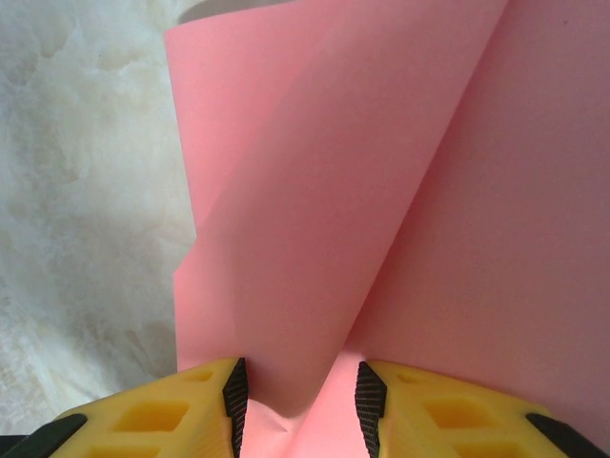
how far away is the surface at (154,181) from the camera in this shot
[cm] The camera is 11.7 centimeters from the surface at (154,181).
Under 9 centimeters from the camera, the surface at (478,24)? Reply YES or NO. YES
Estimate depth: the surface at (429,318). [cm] Roughly 7.8 centimeters from the viewpoint.
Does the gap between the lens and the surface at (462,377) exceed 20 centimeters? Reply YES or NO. NO
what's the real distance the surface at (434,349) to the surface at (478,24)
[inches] approx 2.4 inches
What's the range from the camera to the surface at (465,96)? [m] I'd estimate 0.063 meters.
